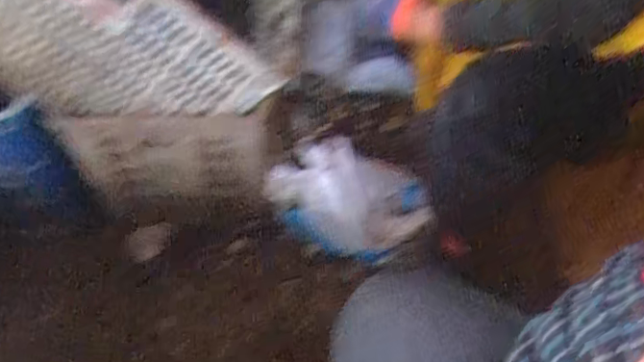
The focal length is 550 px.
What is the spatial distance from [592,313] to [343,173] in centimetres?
54.4

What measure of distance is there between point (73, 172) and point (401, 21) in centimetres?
59.2

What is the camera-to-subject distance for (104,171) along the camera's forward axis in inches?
36.53

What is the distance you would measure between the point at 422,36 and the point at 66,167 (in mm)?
624

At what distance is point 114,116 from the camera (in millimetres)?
853

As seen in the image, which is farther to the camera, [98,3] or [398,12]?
[398,12]

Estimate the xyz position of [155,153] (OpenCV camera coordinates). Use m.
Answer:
(-0.279, -0.046, 0.916)

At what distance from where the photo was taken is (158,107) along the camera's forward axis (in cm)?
84.1

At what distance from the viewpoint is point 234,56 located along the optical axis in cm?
77.0

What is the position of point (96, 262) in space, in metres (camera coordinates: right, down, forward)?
(-0.432, 0.156, 1.050)

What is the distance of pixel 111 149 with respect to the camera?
0.90 metres

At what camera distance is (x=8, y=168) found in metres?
0.90

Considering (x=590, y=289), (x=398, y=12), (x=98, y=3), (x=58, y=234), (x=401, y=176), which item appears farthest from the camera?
(x=58, y=234)

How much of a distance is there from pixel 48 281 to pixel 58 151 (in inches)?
12.89

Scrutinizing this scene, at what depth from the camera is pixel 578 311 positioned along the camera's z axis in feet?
1.17

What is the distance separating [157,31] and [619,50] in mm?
613

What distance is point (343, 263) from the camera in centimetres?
91.2

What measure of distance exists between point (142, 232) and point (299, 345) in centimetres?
35.8

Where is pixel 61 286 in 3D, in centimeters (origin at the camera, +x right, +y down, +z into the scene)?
(-51.2, 20.7, 107.4)

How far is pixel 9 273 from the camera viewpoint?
1069mm

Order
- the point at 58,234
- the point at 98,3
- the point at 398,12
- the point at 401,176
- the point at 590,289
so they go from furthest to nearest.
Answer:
the point at 58,234
the point at 401,176
the point at 398,12
the point at 98,3
the point at 590,289

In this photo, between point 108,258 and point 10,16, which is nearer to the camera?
point 10,16

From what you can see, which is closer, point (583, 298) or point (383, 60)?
point (583, 298)
